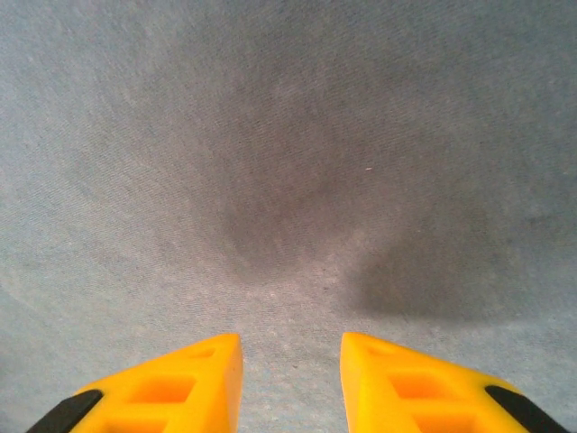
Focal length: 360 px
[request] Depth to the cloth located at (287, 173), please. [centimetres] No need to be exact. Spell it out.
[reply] Nine centimetres
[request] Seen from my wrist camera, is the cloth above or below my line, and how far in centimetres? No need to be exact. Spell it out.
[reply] Up by four centimetres
